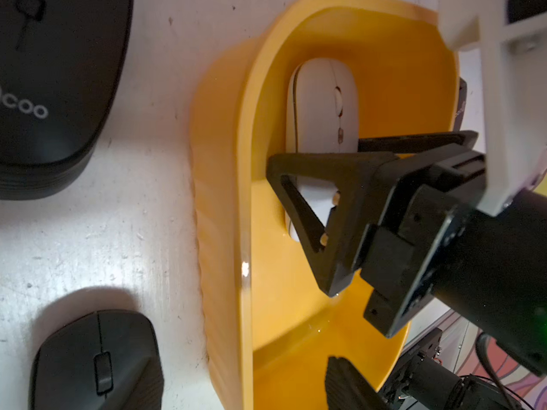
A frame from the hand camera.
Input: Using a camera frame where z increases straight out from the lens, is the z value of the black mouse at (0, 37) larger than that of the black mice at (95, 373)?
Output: no
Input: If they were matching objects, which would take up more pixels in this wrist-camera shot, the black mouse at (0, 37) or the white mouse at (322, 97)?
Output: the black mouse
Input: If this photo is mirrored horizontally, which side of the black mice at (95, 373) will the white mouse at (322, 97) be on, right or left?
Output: left
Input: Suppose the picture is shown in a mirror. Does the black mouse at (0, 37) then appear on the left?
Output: no
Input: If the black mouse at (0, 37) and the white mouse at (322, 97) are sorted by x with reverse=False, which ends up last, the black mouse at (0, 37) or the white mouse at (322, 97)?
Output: the white mouse
